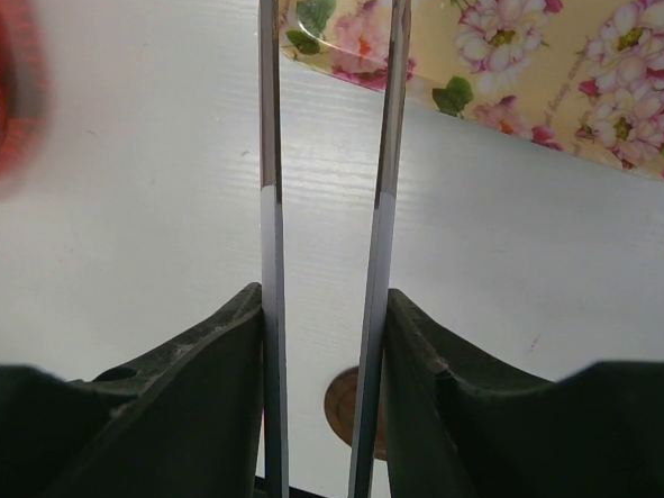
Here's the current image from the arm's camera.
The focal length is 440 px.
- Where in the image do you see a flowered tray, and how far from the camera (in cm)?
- column 514, row 52, 20 cm
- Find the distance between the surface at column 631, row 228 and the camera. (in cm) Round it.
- 22 cm
